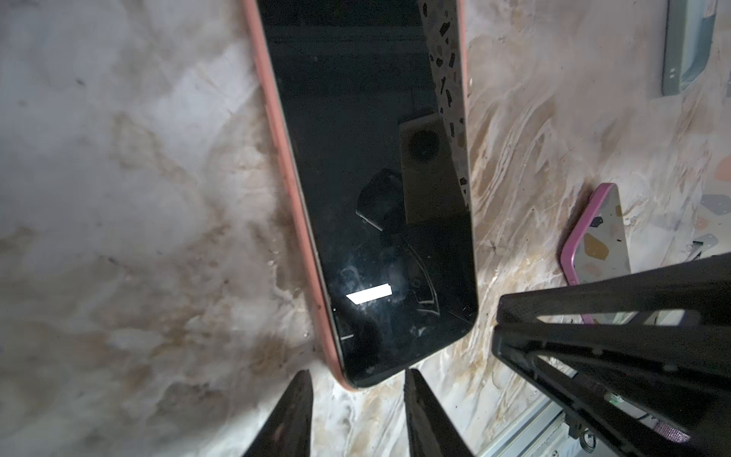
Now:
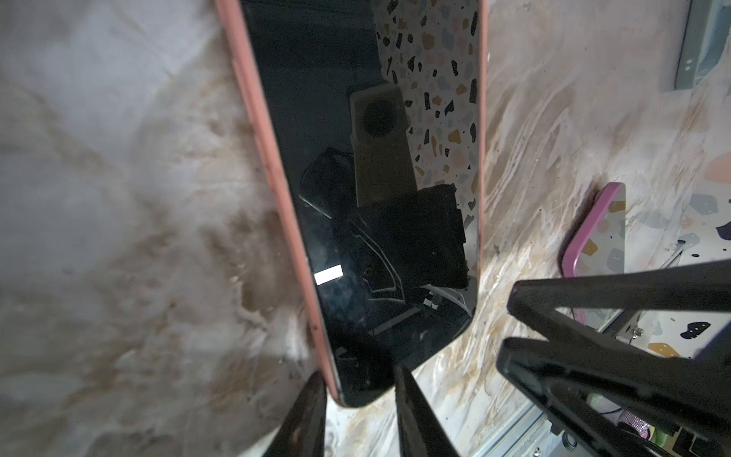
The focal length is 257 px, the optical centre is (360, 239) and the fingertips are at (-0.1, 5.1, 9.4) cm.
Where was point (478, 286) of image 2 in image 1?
[476, 280]
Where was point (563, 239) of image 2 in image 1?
[559, 237]
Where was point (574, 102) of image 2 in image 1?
[556, 113]
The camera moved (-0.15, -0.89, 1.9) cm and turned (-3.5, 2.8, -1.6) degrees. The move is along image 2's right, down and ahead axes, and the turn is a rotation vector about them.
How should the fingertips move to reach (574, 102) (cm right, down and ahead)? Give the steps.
Match in image 1: (556, 113)
Lens distortion: small
Without the rotation = (556, 113) rotated by (3.5, -2.8, 1.6) degrees = (546, 103)
Shift in x = 546 - 574 = -28 px
Pixels from centre = 546 - 360 = 186 px
Depth = (focal length * move right - pixels from centre * move ahead) / shift = (257 * (-0.15) - 186 * 1.9) / (-28) = (-38.55 - 353.4) / (-28) = -391.95 / (-28) = 14.0 cm
Right of the camera: about 11.7 cm
Down from the camera: about -7.0 cm
From the fingertips = (right, down, depth) - fingertips = (11.7, -7.0, 14.0) - (-0.1, 5.1, 9.4) = (11.8, -12.1, 4.6) cm
Between the fingers? no
